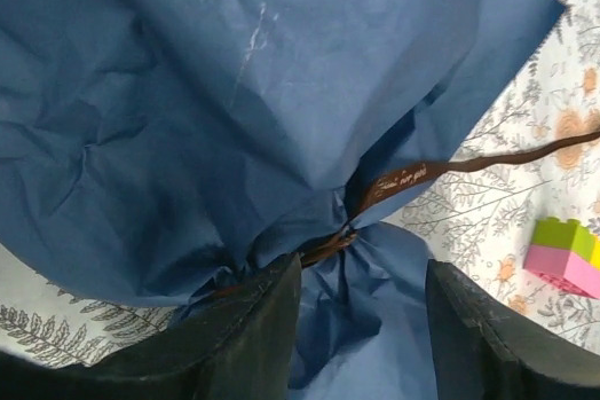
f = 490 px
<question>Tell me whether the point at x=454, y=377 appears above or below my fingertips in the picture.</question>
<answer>Below.</answer>
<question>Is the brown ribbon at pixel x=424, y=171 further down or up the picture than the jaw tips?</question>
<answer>Up.</answer>
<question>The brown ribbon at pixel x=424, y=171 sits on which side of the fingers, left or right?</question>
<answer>Right.</answer>
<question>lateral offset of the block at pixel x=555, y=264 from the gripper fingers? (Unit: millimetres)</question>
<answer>129 mm right.</answer>
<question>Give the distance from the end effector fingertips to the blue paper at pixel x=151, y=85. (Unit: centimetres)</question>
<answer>7.8 cm.</answer>
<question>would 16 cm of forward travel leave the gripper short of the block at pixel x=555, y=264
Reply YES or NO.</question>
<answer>NO.</answer>
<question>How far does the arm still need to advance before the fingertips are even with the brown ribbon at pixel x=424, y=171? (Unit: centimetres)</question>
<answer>5.9 cm.</answer>
